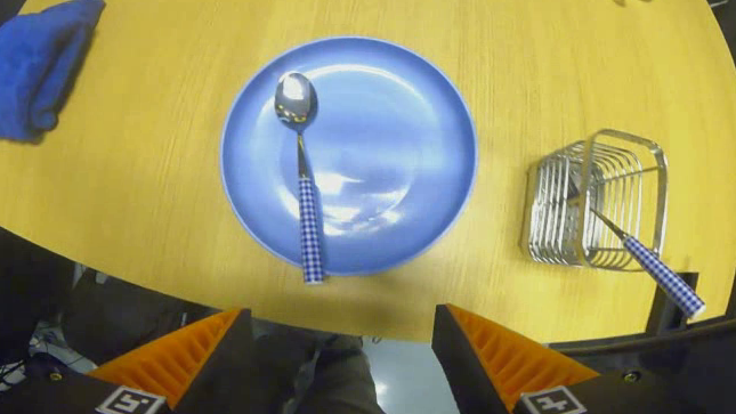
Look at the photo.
The matching fork at 643,253 or the surface at 520,15: which one is farther away from the camera?
=> The surface at 520,15
Depth to the checked-handled steel spoon at 301,180, please. Roughly is fine.
=> 290 millimeters
please estimate depth for the round blue plate at 410,145
Roughly is fine.
=> 304 millimeters
Looking at this photo, what's the depth of the wooden tabletop at 159,122? Roughly is fine.
=> 305 millimeters
